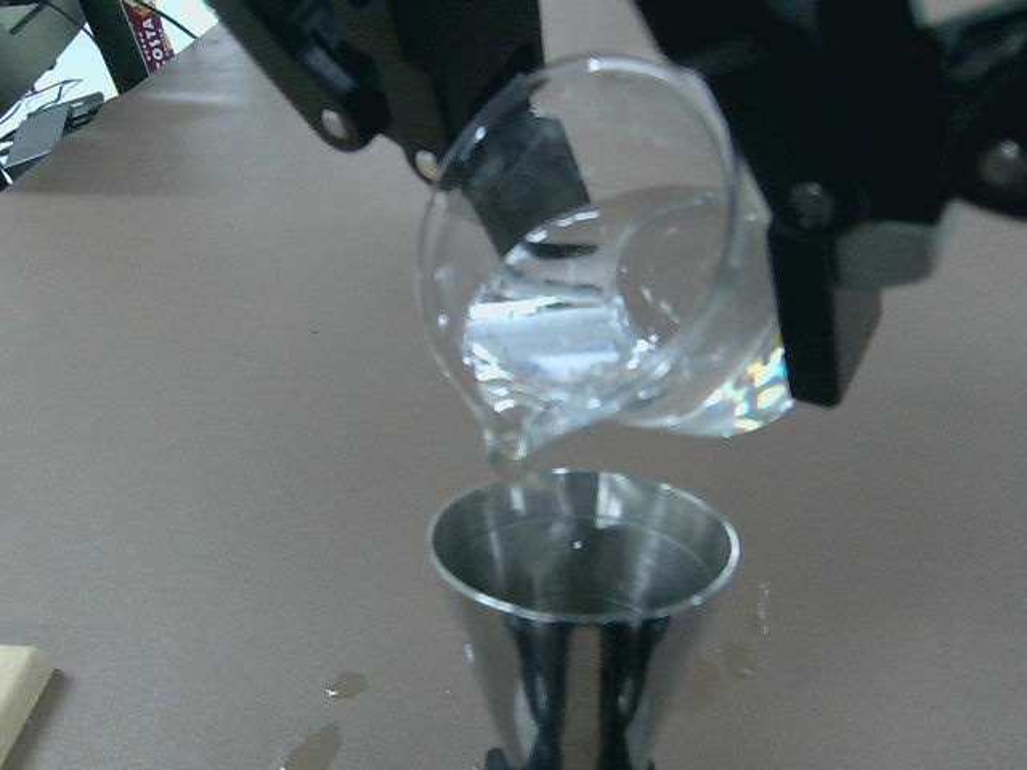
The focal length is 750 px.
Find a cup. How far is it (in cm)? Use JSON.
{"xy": [583, 576], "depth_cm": 12.9}
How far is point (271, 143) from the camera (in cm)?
68.5
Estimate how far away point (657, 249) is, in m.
0.116
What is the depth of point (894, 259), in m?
0.088
